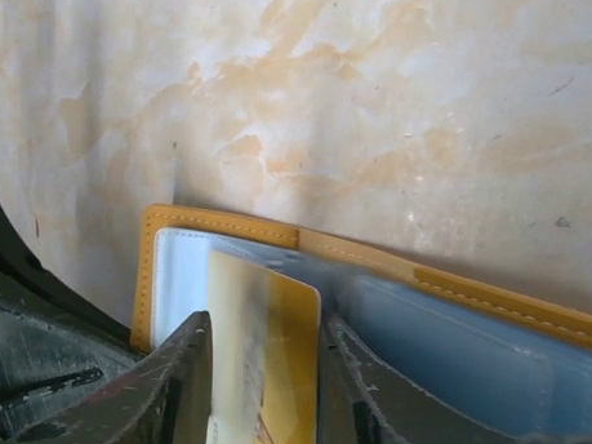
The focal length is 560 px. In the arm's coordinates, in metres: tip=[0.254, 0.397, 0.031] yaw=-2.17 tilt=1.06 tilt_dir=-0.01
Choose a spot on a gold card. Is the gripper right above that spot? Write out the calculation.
Gold card: pixel (262, 306)
Where the gripper would land: (265, 323)
Offset right in the picture ≈ 0.002 m
Offset up in the picture ≈ 0.005 m
Picture right, in the arm's axes = (cos(yaw), sin(yaw)) = (cos(-2.17), sin(-2.17)) = (-0.564, -0.826)
Picture up, in the arm's axes = (-sin(yaw), cos(yaw)) = (0.826, -0.564)
Move = offset right * picture right + offset up * picture up = 0.002 * (-0.564, -0.826) + 0.005 * (0.826, -0.564) = (0.003, -0.004) m
Goal = tip + move = (0.254, 0.397) + (0.003, -0.004) = (0.257, 0.393) m
Length of the move = sqrt(0.003^2 + (-0.004)^2) = 0.005 m
Lined up (within 0.02 m)? 0.005 < 0.02, so yes
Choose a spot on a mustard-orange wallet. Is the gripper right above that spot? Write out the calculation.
Mustard-orange wallet: pixel (547, 371)
Where the gripper would land: (265, 323)
Offset right in the picture ≈ 0.072 m
Offset up in the picture ≈ 0.001 m
Picture right, in the arm's axes = (cos(yaw), sin(yaw)) = (cos(-2.17), sin(-2.17)) = (-0.564, -0.826)
Picture up, in the arm's axes = (-sin(yaw), cos(yaw)) = (0.826, -0.564)
Move = offset right * picture right + offset up * picture up = 0.072 * (-0.564, -0.826) + 0.001 * (0.826, -0.564) = (-0.040, -0.060) m
Goal = tip + move = (0.254, 0.397) + (-0.040, -0.060) = (0.214, 0.337) m
Length of the move = sqrt((-0.040)^2 + (-0.060)^2) = 0.072 m
Lined up (within 0.02 m)? 0.072 >= 0.02, so no
